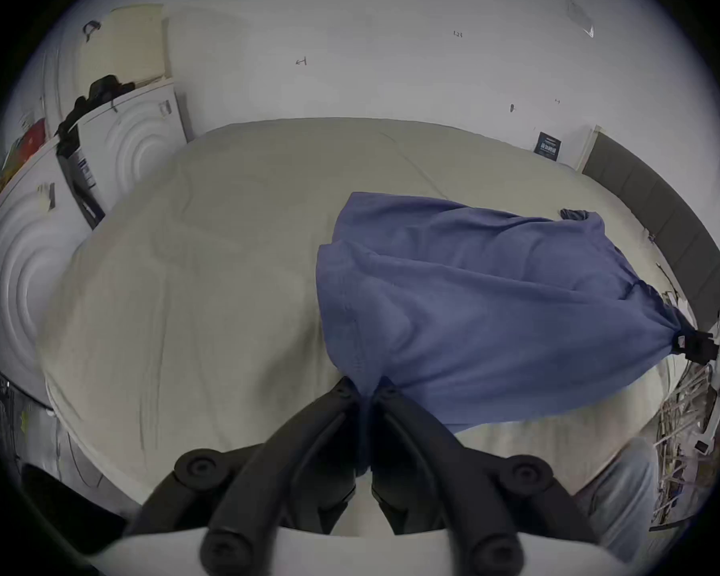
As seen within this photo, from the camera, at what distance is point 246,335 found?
180 mm

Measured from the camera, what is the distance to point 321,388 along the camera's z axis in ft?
0.517

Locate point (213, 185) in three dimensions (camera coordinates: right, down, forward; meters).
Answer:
(-0.285, -0.195, 0.350)

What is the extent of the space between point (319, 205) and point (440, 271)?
0.201m

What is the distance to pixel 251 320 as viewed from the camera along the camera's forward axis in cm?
18.9

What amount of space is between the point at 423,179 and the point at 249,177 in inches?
12.67

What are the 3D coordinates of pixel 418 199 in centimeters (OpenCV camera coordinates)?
(6.7, -10.2, 24.2)

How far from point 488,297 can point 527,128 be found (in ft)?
4.076

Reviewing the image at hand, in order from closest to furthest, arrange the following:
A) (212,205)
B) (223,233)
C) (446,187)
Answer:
(223,233) < (212,205) < (446,187)

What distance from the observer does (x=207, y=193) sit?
0.333 meters

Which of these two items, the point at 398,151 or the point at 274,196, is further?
the point at 398,151

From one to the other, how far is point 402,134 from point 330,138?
0.228 m

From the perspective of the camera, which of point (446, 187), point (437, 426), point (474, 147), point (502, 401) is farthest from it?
point (474, 147)

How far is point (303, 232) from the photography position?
0.262 m

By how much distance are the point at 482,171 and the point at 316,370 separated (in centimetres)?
53.7

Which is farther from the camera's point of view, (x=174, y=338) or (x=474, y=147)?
(x=474, y=147)

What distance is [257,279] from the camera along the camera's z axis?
0.216 metres

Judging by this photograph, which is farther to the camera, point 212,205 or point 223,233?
point 212,205

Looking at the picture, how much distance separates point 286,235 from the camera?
0.258 metres

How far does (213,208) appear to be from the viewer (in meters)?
0.299

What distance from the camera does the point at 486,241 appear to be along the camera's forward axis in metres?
0.213

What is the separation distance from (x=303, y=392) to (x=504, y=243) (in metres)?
0.242

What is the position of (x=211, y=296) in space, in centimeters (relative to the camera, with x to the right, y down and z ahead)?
(-15.2, 1.0, 20.1)
